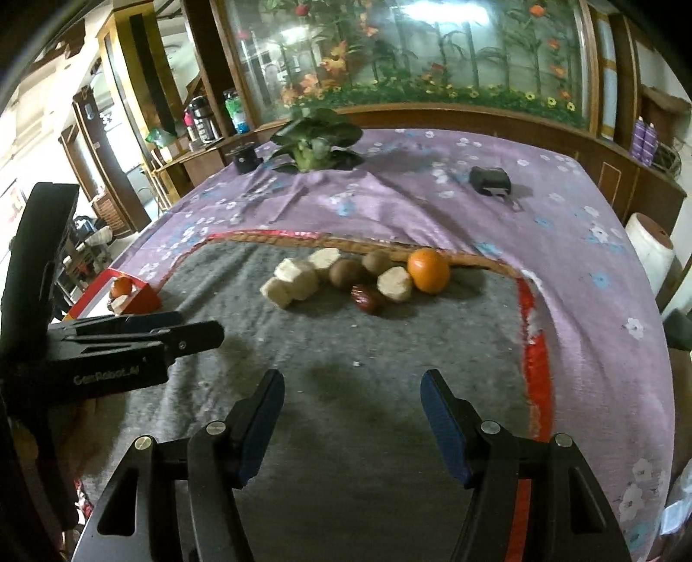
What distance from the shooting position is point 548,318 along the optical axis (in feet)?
0.520

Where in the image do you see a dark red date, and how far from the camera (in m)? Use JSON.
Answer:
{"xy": [368, 299], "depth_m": 0.188}

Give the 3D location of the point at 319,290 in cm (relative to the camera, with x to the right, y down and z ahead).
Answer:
(-2.3, -1.3, 21.7)

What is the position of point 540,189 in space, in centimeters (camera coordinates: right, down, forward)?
(26.9, -16.3, 27.6)

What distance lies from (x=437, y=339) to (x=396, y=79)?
1272mm

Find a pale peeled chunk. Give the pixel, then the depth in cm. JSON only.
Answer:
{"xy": [395, 283], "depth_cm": 19.0}

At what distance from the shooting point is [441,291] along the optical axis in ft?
0.627

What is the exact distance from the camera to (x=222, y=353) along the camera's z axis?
0.194m

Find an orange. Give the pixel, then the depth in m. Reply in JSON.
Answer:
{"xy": [428, 270], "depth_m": 0.177}

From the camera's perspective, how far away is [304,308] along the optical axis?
208 mm

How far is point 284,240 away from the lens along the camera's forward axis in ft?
0.884

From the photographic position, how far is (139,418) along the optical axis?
0.160 meters

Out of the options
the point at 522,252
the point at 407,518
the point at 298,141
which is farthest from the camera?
the point at 298,141

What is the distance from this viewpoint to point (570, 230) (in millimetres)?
215

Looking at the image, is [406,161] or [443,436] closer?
[443,436]

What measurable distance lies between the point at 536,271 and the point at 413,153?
325 mm

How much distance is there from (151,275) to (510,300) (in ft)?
1.450

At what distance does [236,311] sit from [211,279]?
0.067 meters

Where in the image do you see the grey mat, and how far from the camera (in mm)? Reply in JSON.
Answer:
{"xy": [346, 432], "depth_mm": 141}

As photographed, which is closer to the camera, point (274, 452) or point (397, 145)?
point (274, 452)

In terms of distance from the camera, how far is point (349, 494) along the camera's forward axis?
0.382 ft
